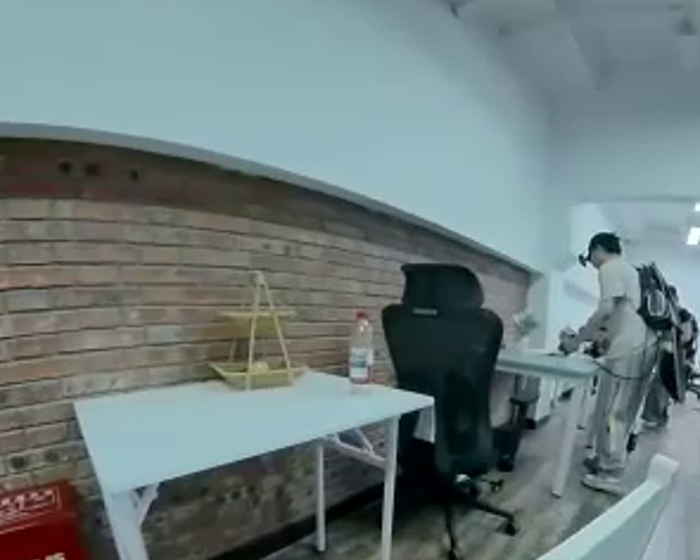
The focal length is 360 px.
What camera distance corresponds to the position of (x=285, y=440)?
59.7cm

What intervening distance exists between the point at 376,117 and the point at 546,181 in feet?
7.12

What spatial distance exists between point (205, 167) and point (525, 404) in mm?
1460

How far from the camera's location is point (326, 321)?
144.8 centimetres

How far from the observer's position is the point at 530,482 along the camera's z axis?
1765mm

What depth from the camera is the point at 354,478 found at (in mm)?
1508

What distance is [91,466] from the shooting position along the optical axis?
803mm

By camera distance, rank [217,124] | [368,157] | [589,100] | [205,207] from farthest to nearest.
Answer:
[589,100] > [368,157] > [205,207] > [217,124]

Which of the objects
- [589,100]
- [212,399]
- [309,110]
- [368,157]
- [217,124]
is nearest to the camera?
[212,399]

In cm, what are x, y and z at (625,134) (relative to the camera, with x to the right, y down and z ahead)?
(216.6, -134.7, 258.4)

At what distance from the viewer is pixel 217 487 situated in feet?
3.46

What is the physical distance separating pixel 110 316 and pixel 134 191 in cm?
36.1

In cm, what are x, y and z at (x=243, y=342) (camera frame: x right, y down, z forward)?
(-36.3, 20.0, 119.2)

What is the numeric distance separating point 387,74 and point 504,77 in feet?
4.42

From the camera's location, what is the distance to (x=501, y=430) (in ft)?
4.36

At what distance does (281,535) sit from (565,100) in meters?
3.87

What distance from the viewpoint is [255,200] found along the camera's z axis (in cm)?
126.8

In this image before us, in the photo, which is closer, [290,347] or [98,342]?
[98,342]

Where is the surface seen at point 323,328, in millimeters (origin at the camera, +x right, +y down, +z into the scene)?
(-105, 189, 1435)

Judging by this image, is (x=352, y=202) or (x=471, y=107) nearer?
(x=352, y=202)

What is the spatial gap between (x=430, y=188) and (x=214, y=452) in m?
1.55

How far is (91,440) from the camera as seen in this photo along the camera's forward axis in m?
0.55

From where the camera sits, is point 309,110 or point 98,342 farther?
point 309,110
